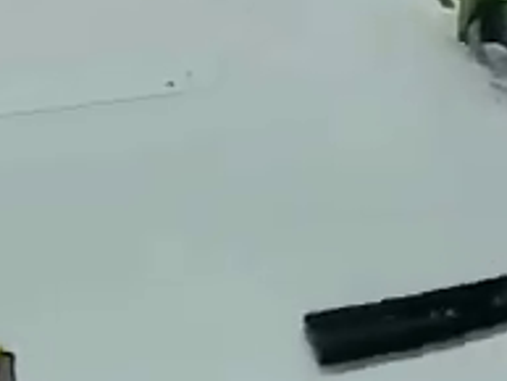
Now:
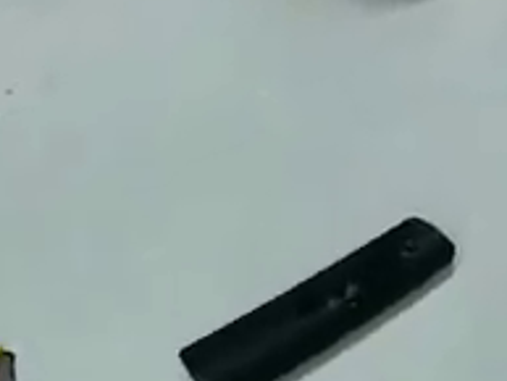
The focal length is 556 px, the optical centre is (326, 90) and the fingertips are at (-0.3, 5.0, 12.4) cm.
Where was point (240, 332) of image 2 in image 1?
[357, 315]
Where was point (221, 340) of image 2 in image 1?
[341, 316]
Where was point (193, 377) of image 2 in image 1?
[310, 336]
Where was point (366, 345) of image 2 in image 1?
[450, 354]
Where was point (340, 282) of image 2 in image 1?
[441, 303]
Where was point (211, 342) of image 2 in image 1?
[333, 316]
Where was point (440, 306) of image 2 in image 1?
out of view
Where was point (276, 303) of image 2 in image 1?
[389, 304]
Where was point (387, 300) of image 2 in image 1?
[474, 326]
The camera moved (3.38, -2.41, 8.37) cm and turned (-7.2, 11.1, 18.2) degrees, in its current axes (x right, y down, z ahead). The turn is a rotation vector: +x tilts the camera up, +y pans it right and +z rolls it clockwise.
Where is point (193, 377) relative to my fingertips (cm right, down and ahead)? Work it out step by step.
Same point in image 1: (310, 336)
Lens distortion: too large to triangulate
Depth ≈ 22.8 cm
Right of the camera ≈ -6.2 cm
Down from the camera ≈ 13.3 cm
From the fingertips = (right, down, depth) - fingertips = (-6.2, 13.3, 22.8) - (-0.3, 5.0, 12.4) = (-5.9, 8.3, 10.4) cm
Is that point where the fingertips would close? no
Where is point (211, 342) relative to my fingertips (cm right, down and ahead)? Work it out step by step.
Same point in image 1: (333, 316)
Lens distortion: too large to triangulate
Depth ≈ 24.4 cm
Right of the camera ≈ -5.5 cm
Down from the camera ≈ 12.1 cm
From the fingertips = (right, down, depth) - fingertips = (-5.5, 12.1, 24.4) - (-0.3, 5.0, 12.4) = (-5.2, 7.1, 12.0) cm
Is that point where the fingertips would close? no
